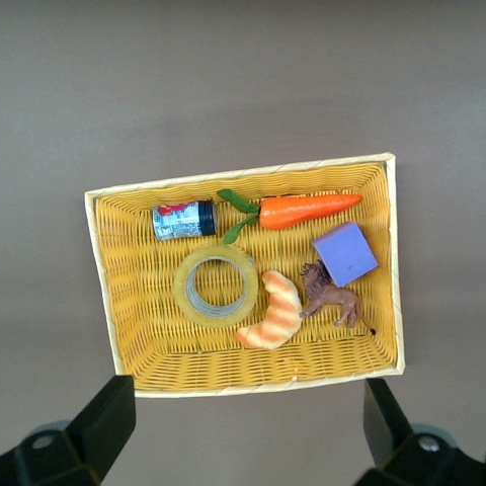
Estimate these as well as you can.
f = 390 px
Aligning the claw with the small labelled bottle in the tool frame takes 10 cm left and 5 cm up.
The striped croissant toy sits 38 cm from the gripper's fingertips.
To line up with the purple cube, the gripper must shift right.
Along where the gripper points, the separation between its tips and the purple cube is 35 cm.
